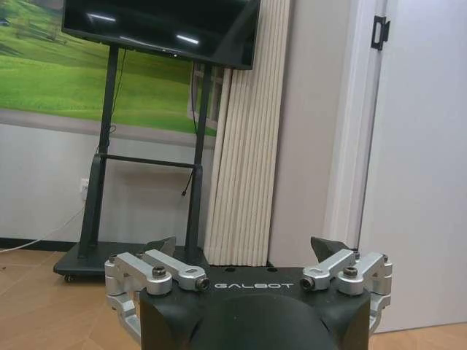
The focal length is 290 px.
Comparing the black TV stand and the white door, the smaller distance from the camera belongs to the white door.
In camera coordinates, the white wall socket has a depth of 1628 mm.
